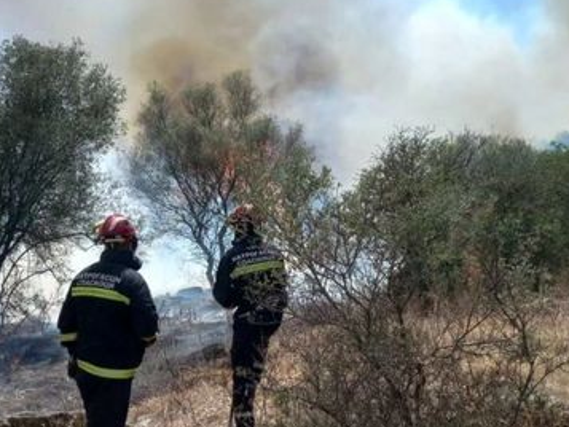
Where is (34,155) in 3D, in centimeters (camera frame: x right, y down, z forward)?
(-518, -120, 1534)

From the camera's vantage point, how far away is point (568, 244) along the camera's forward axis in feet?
44.5

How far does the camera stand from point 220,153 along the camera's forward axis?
60.3 ft

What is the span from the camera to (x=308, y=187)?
3341 millimetres

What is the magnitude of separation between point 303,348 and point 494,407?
861 millimetres

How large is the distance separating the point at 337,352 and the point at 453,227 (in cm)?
74

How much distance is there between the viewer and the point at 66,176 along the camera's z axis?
15884mm

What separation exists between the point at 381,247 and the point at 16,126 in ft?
44.0

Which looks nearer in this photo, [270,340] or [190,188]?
[270,340]

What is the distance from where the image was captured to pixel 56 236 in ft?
52.7

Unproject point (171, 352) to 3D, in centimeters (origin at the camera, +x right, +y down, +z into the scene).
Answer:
(-141, 174, 916)

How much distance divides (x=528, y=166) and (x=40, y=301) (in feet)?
40.1

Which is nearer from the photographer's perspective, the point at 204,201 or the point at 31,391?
the point at 31,391

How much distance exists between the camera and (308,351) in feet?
10.7

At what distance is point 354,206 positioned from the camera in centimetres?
324

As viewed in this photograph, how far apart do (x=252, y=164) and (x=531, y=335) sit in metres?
1.48

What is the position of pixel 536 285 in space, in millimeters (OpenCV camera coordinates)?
(1283, 370, 3733)

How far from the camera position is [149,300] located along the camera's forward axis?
4.24 meters

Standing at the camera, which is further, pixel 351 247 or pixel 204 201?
pixel 204 201

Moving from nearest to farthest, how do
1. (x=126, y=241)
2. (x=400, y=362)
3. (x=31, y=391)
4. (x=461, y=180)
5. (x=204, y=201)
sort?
(x=400, y=362) < (x=461, y=180) < (x=126, y=241) < (x=31, y=391) < (x=204, y=201)

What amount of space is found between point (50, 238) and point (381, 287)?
1398 centimetres

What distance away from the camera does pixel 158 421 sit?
20.4ft

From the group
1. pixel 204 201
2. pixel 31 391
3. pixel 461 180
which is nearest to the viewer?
pixel 461 180
